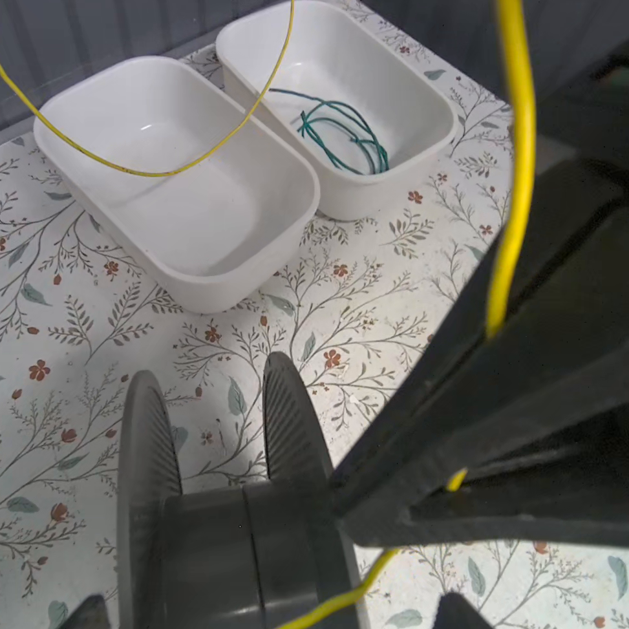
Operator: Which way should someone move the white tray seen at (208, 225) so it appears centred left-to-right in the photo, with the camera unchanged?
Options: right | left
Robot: right
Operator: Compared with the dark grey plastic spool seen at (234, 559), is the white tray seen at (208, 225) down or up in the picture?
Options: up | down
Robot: up
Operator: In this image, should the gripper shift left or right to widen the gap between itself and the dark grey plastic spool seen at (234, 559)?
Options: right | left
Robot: right
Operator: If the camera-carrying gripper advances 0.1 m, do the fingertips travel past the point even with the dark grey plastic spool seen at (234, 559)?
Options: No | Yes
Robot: Yes
